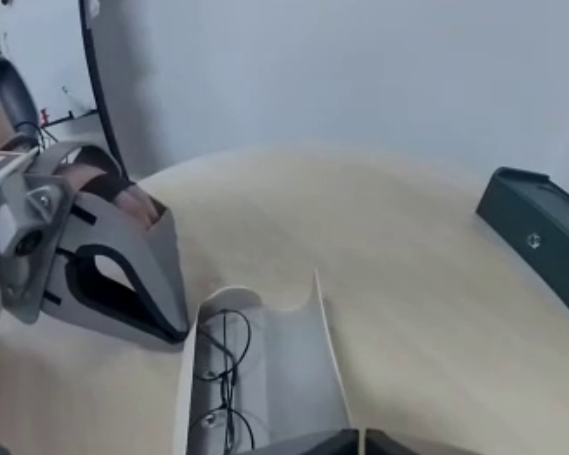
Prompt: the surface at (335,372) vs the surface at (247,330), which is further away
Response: surface at (247,330)

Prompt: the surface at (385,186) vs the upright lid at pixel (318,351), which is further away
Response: surface at (385,186)

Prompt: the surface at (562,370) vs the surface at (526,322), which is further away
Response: surface at (526,322)

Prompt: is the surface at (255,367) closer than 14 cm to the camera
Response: No

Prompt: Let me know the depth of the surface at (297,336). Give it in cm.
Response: 19.7

